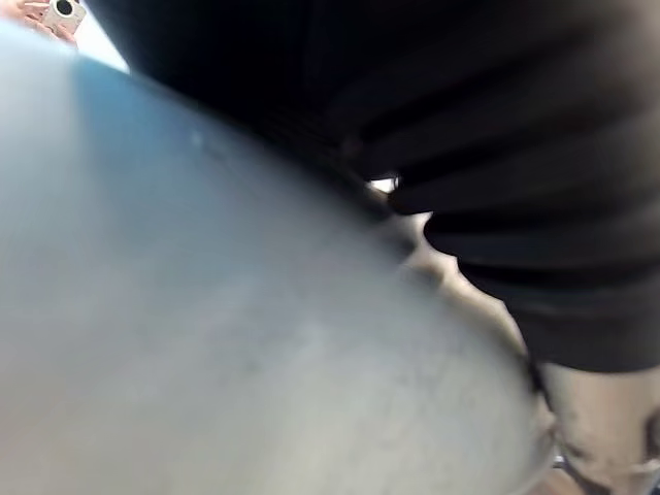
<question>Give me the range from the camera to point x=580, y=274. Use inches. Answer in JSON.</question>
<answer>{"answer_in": 3.0}</answer>
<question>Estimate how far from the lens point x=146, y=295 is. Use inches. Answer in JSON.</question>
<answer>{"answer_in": 2.7}</answer>
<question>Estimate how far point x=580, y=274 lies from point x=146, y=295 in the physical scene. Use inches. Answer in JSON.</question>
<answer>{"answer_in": 4.0}</answer>
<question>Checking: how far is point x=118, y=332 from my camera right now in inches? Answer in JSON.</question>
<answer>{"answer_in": 2.5}</answer>
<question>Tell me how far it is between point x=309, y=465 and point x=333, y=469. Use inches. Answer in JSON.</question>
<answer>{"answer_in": 0.3}</answer>
